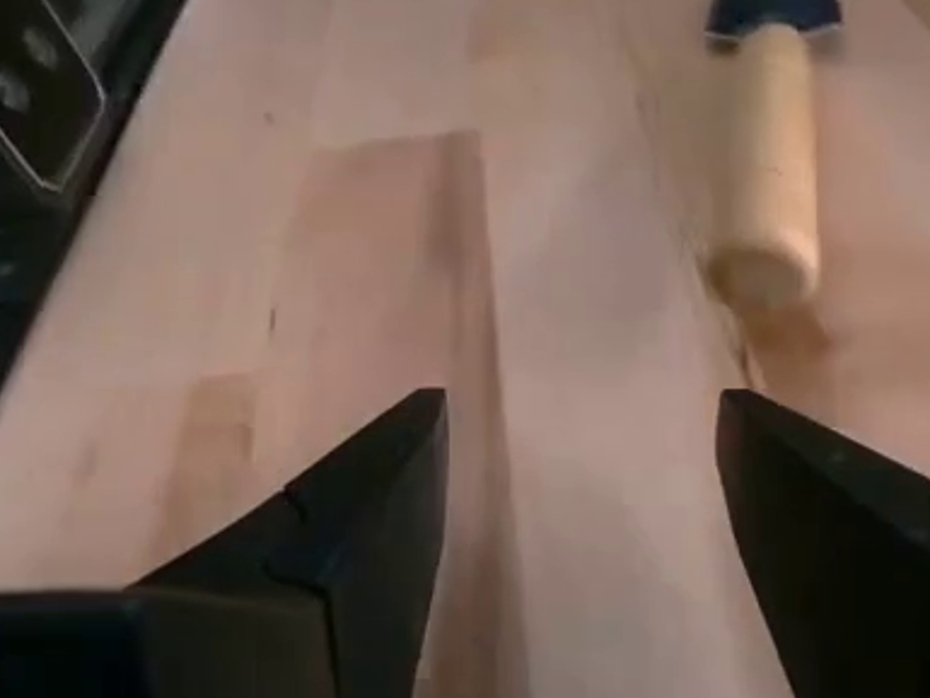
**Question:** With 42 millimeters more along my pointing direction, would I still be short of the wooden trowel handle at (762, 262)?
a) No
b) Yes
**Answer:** a

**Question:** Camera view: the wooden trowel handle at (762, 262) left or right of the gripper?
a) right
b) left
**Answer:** a

